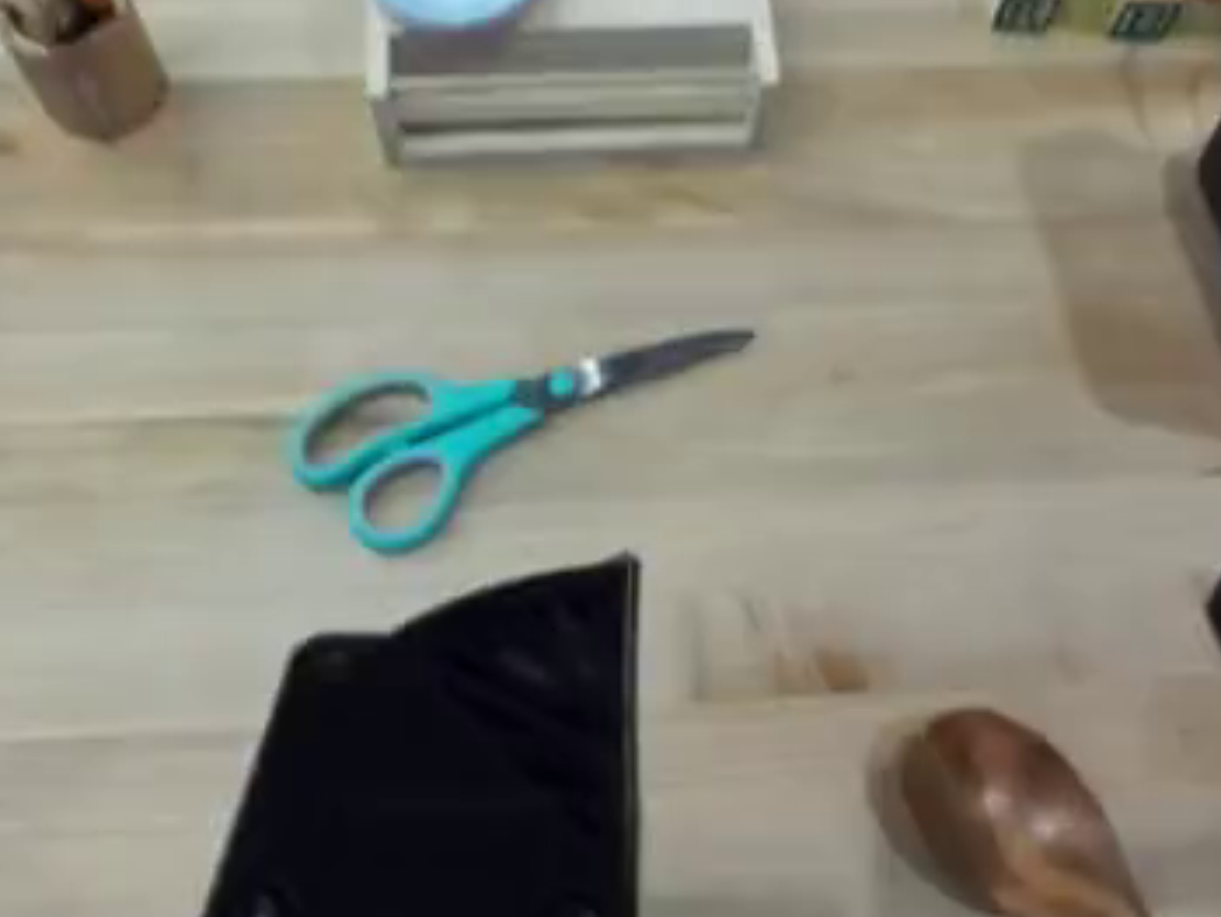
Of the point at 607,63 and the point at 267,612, the point at 607,63 is higher.
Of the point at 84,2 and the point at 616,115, the point at 84,2 is higher.
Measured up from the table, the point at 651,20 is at 2.0 inches.
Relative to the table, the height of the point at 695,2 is 2.0 inches.
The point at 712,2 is 2.0 inches above the table.
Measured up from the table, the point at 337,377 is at 0.0 inches.
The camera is 20.2 inches above the table.
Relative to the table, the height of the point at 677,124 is 0.6 inches.
